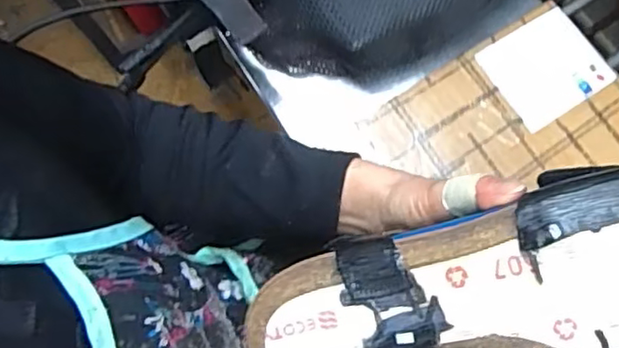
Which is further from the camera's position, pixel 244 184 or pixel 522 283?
pixel 244 184

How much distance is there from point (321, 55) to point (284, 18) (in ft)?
0.127

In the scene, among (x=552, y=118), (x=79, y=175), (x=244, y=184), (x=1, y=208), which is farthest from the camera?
(x=552, y=118)

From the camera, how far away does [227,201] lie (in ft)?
1.313

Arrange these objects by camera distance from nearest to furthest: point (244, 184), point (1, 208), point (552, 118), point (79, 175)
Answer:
point (1, 208), point (79, 175), point (244, 184), point (552, 118)

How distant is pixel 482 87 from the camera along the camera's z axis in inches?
18.07

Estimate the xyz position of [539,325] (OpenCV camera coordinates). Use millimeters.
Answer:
(99, 64, 260)

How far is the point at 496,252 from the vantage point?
0.263m

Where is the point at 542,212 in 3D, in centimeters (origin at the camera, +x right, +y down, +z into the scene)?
(9.9, 1.7, 25.3)

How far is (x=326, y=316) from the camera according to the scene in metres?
0.300

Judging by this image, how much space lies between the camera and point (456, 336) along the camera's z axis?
28.0cm

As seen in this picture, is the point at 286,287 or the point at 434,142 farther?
the point at 434,142

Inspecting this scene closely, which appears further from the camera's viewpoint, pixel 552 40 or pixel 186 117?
pixel 552 40

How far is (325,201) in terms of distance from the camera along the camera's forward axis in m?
0.376

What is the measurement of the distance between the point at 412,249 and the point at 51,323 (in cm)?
14.2

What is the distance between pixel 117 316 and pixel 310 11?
0.838 feet

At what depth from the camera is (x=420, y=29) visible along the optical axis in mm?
431

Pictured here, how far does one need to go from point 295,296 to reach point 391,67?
8.71 inches

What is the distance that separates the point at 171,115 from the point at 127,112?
2.8 cm

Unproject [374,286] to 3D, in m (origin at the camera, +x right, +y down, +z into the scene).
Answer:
(0.032, 0.050, 0.290)

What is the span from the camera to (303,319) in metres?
0.303

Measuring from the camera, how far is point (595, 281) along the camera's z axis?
24.9 centimetres
